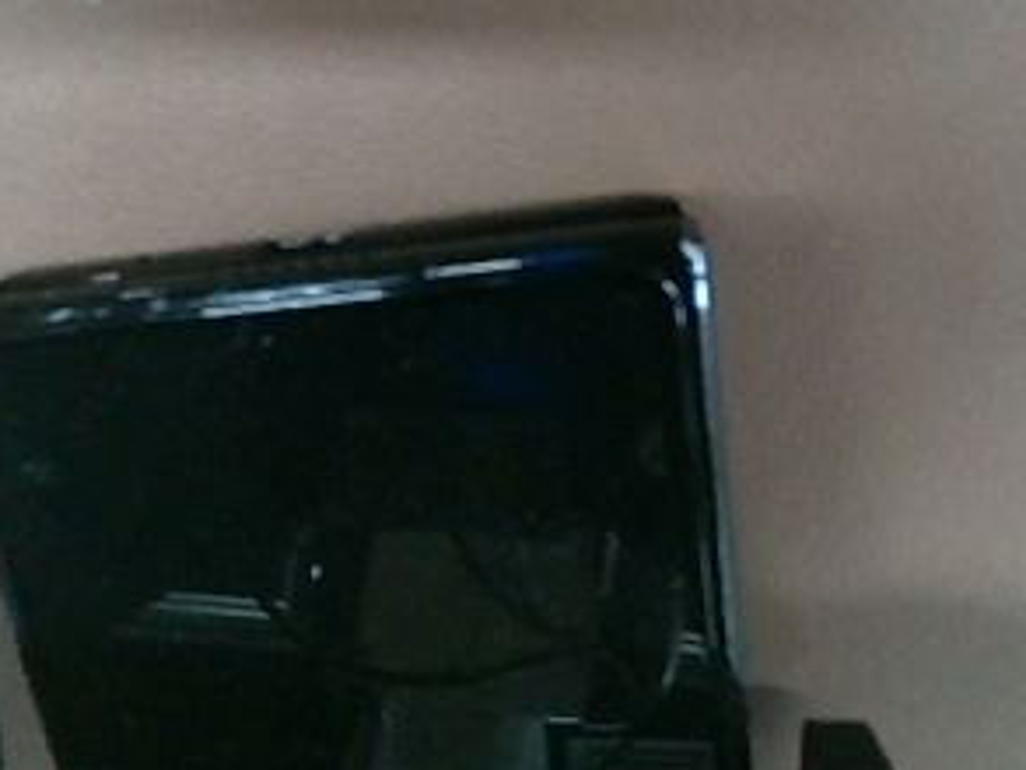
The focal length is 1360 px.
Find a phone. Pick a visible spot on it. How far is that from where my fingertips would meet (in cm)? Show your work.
Where the fingertips would meet: pixel (413, 750), depth ≈ 16.4 cm
Phone: pixel (348, 512), depth ≈ 12.5 cm
Forward = object depth - fingertip depth = 12.5 - 16.4 = -3.9 cm
Right of the fingertips ≈ -0.3 cm
Down from the fingertips ≈ -3.6 cm
Total distance = √(forward² + right² + down²) = √((-3.9)² + (-0.3)² + (-3.6)²) = 5.3 cm
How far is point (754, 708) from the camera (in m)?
0.146
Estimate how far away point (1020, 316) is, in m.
0.128
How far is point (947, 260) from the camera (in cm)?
12.6
